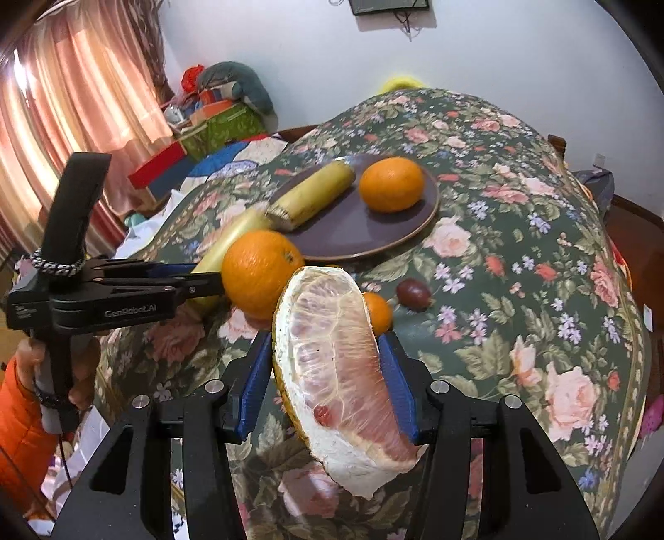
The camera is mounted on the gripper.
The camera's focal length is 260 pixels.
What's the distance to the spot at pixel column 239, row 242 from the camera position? Approx. 6.9 inches.
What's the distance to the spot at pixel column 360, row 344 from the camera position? Approx. 4.4 inches.
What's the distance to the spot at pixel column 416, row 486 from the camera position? Approx. 3.7 inches.
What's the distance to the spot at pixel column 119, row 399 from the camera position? Approx. 6.2 inches.
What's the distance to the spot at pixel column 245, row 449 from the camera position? Approx. 4.8 inches.
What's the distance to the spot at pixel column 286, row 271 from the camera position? Approx. 6.6 inches.
